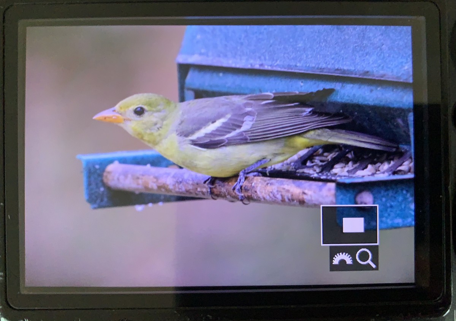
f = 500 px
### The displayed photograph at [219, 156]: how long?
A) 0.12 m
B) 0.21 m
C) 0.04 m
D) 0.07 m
D)

